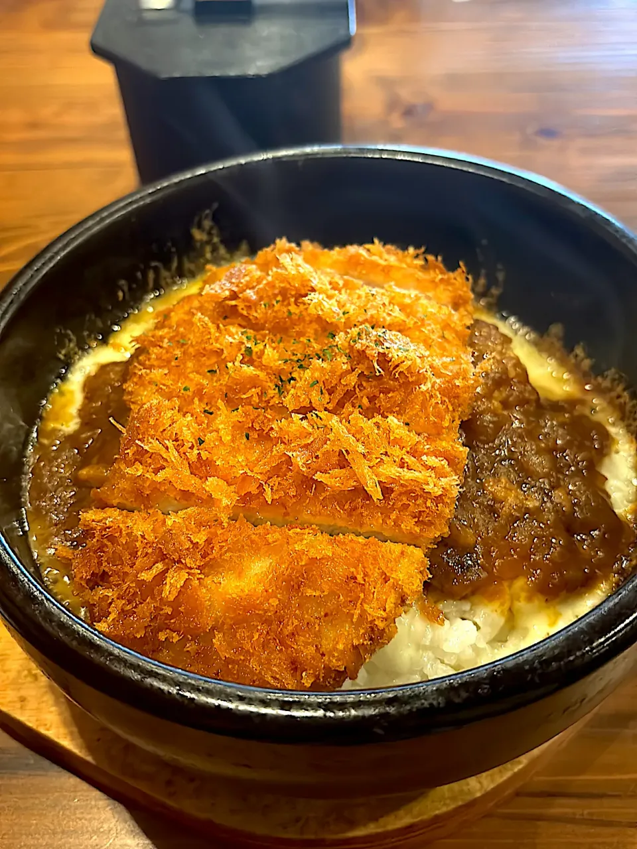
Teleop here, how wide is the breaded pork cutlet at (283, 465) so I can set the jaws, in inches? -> 3.3 inches
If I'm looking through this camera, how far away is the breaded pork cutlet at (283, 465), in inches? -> 11.5 inches
